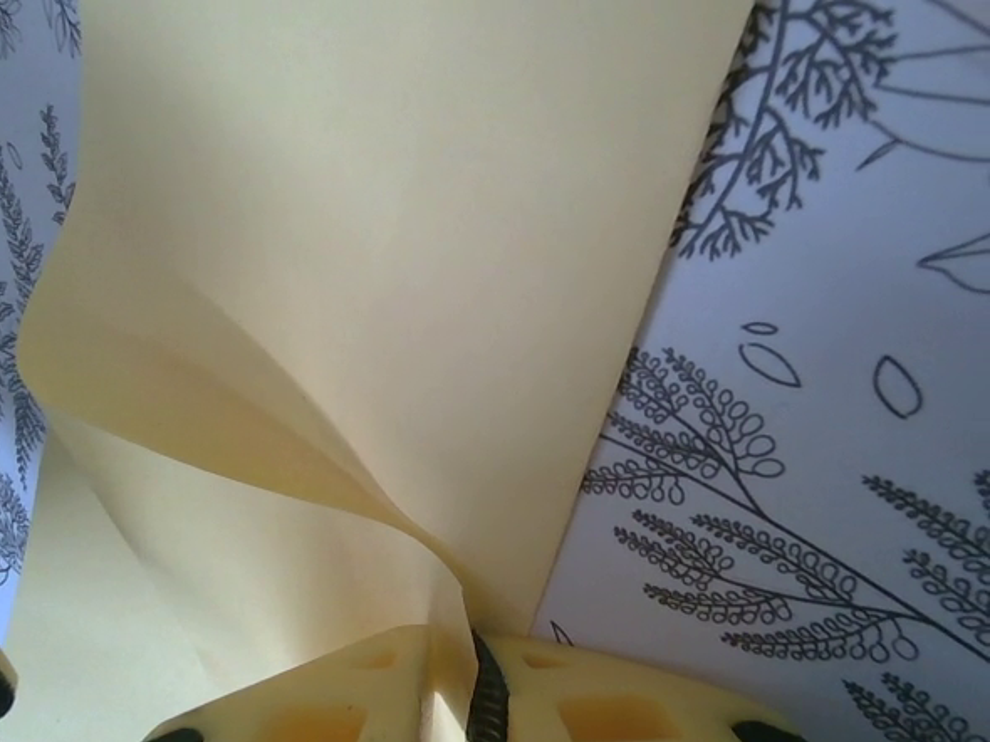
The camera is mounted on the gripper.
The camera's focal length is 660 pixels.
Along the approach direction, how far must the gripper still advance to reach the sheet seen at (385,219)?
0.011 m.
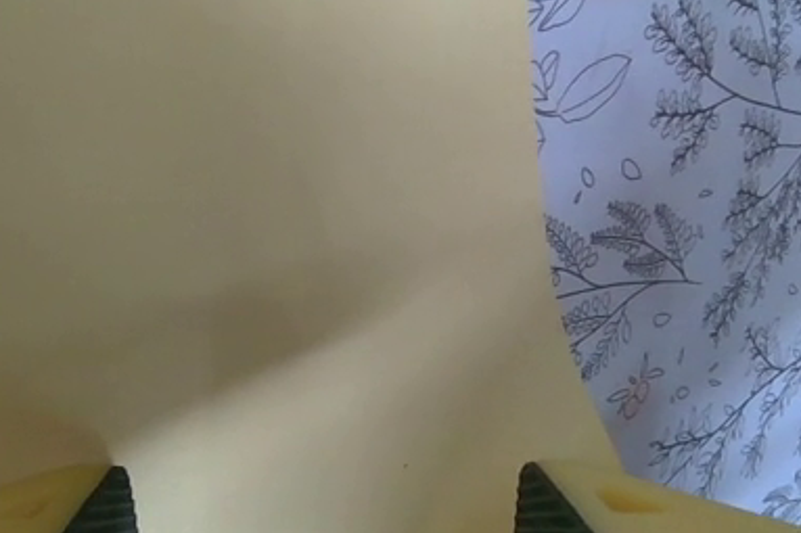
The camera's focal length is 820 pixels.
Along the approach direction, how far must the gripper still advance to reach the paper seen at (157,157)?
0.013 m.
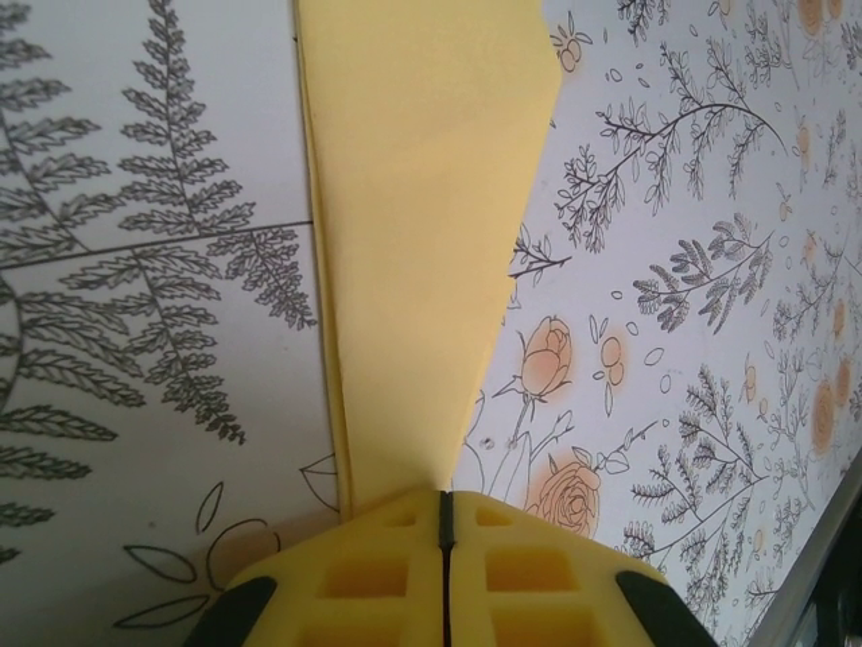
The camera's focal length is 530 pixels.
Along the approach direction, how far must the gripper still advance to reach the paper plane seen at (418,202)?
0.020 m.
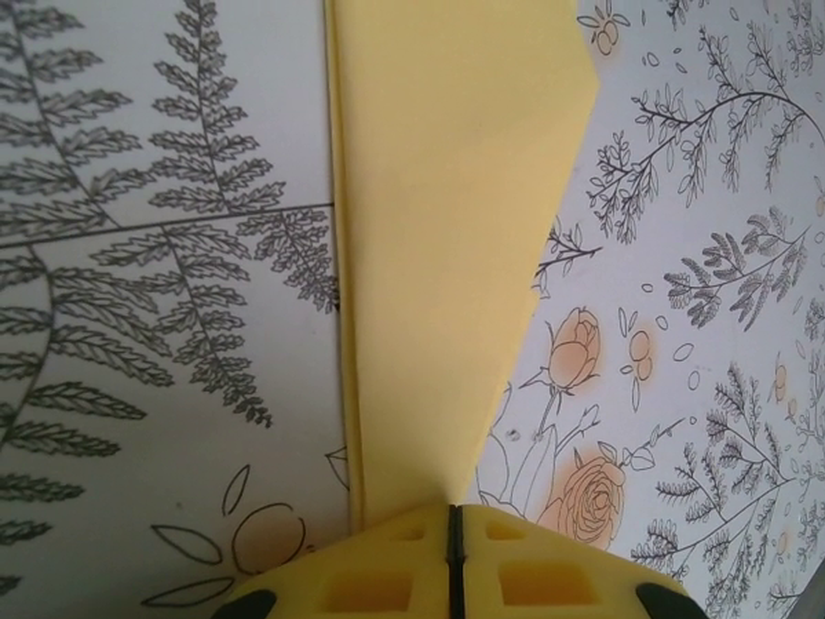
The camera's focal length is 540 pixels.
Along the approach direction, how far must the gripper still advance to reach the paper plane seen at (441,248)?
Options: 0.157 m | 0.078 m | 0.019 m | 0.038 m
0.019 m
